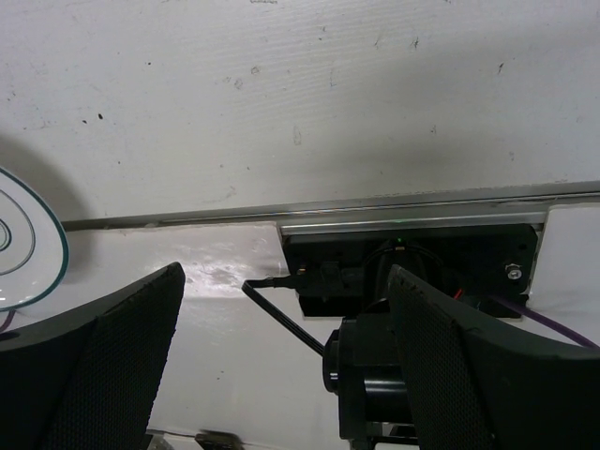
Question: In three-dimensional space, how far apart are point [168, 231] and point [119, 76]?
Options: 7.3 cm | 13.9 cm
Answer: 13.9 cm

Question: Is point [275, 265] nearer to the point the photo was taken from than point [418, 206]?
Options: No | Yes
Answer: No

Question: Distance from camera: which is greater, point [532, 239] or point [168, 231]?
Options: point [532, 239] | point [168, 231]
Answer: point [168, 231]

Question: Point [445, 94] closer than 55 cm to the lens?
Options: No | Yes
Answer: Yes

Question: So is point [119, 76] further from the camera than 40 cm, would you say?
Options: No | Yes
Answer: No

Question: Give me the depth of point [189, 78].
Options: 5.8 cm | 12.0 cm | 51.9 cm | 25.0 cm
Answer: 25.0 cm

Question: What is the true 3D distance from point [189, 78] to point [275, 265]?
Options: 6.2 cm | 28.9 cm | 17.3 cm | 10.4 cm
Answer: 17.3 cm

